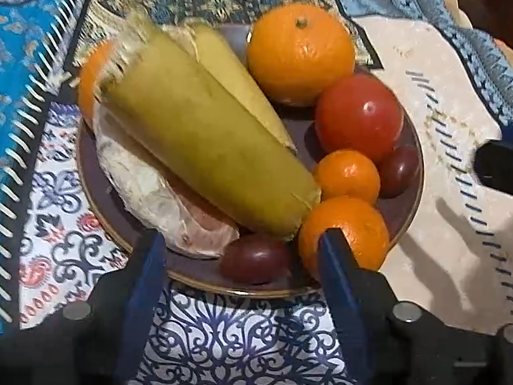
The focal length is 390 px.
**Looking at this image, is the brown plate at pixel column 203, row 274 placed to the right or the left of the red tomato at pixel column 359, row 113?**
Left.

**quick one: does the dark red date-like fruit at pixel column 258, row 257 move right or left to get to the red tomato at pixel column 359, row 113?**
Right.

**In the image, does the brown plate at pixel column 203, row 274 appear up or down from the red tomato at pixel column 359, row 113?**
Down.

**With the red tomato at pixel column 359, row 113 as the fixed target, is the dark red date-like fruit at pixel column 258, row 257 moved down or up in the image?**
Up.

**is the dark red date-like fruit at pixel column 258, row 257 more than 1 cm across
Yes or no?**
Yes.

